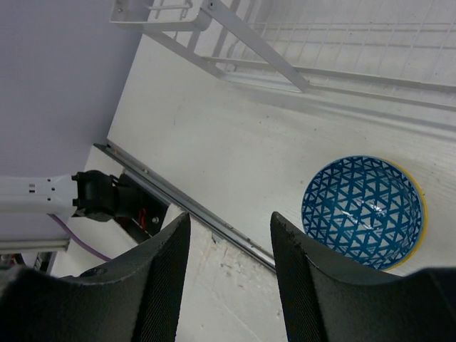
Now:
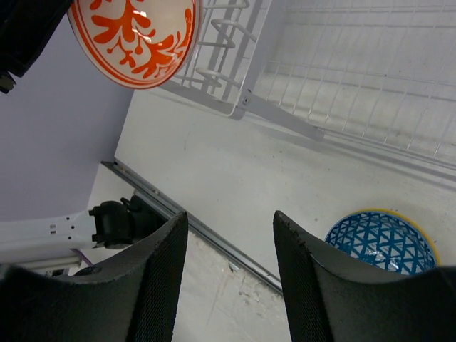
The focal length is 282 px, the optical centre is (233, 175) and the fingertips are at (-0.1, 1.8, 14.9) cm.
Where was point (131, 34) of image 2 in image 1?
out of view
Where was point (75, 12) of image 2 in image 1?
out of view
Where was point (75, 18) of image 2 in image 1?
out of view
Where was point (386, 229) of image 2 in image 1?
[371, 180]
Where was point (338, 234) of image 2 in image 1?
[320, 185]
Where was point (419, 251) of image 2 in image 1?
[405, 198]
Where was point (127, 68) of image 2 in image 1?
out of view
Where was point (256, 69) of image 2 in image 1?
out of view
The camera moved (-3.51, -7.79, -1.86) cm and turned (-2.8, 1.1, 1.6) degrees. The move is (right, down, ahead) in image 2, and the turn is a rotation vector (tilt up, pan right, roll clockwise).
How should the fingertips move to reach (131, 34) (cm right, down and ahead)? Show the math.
Same point in image 1: out of view, so can't triangulate
Depth by eye ≈ 22.1 cm
Right of the camera ≈ -8.1 cm
Down from the camera ≈ -11.2 cm
From the fingertips = (right, down, depth) − fingertips = (-8.1, -11.2, 22.1) − (-0.1, 1.8, 14.9) = (-8.0, -13.0, 7.2) cm
Between the fingers? no
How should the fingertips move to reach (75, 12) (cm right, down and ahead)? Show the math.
Same point in image 1: out of view, so can't triangulate
Depth by eye ≈ 20.7 cm
Right of the camera ≈ -11.8 cm
Down from the camera ≈ -12.2 cm
From the fingertips = (right, down, depth) − fingertips = (-11.8, -12.2, 20.7) − (-0.1, 1.8, 14.9) = (-11.7, -14.0, 5.8) cm
Between the fingers? no
